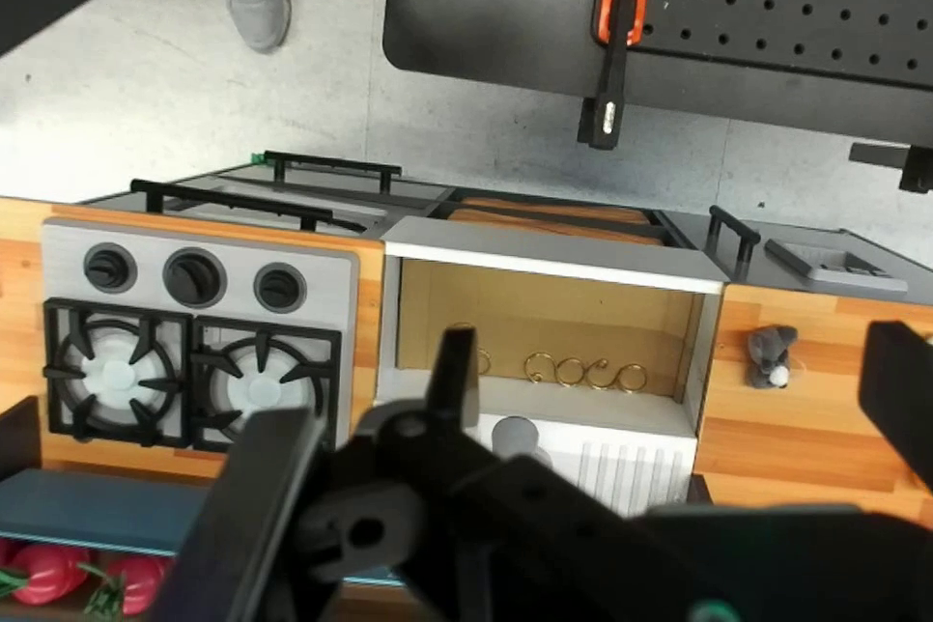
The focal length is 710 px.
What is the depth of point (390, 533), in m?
0.114
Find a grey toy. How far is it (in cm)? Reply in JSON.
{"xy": [771, 340], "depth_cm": 67.0}
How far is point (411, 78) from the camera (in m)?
1.194
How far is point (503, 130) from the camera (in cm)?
122.0
